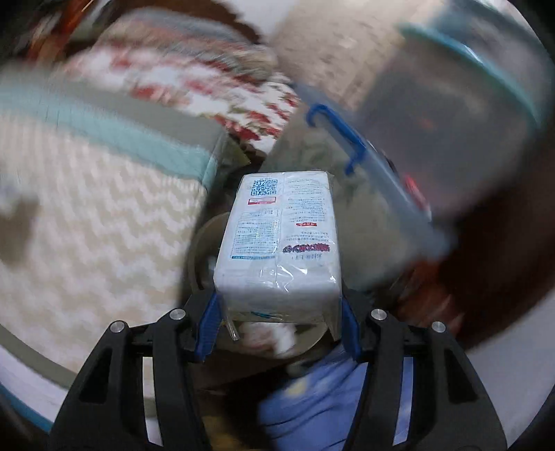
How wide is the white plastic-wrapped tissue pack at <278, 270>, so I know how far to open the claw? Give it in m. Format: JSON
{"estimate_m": 0.061}
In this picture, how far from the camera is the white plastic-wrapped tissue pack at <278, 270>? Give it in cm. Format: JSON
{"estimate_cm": 9.9}
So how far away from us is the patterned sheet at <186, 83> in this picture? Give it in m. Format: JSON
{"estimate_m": 0.676}
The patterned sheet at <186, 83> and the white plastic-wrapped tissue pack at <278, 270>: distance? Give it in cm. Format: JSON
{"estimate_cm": 90.4}
